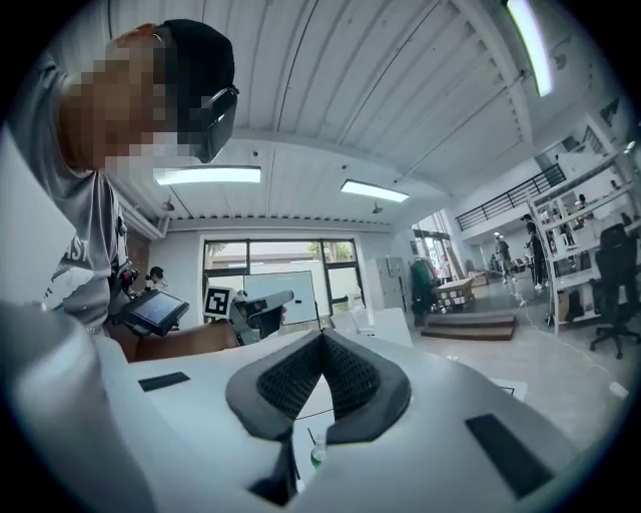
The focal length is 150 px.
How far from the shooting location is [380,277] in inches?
140.77

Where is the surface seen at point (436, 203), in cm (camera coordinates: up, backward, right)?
(134.0, -324.2, 298.4)

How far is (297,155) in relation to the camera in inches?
75.85

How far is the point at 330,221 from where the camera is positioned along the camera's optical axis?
12.637 feet

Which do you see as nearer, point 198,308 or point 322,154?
point 322,154

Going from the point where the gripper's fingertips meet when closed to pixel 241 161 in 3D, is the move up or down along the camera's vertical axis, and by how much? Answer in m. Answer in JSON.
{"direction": "up", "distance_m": 1.431}

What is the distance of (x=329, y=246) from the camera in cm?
397.4

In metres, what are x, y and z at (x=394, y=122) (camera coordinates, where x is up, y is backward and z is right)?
(1.731, -1.477, 0.958)

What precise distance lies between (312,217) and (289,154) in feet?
6.296

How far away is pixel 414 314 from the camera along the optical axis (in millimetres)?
3506

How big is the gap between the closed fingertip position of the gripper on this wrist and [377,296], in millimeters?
3806

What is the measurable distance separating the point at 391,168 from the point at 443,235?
3907mm

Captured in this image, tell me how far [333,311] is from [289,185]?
2.974 meters

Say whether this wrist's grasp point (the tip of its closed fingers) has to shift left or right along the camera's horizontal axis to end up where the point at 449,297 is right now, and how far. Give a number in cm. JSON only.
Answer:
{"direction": "right", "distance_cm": 272.4}

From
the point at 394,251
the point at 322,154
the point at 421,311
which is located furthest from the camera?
the point at 394,251

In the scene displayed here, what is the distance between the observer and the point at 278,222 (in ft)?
11.091

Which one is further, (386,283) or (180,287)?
(386,283)

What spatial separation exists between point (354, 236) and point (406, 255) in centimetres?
204.2

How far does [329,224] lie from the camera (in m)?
3.814

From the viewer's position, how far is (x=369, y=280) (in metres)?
3.784

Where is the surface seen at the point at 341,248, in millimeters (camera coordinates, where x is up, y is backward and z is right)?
(186, -4097, 562)

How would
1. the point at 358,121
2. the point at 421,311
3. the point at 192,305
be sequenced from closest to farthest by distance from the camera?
the point at 358,121, the point at 192,305, the point at 421,311

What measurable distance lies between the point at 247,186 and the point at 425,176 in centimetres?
360.9

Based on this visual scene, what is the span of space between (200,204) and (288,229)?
1.959 m

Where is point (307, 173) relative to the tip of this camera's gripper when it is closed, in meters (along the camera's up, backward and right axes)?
(1.396, -2.194, -0.196)

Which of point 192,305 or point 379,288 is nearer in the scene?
point 192,305

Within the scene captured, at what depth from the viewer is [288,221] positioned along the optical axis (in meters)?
3.479
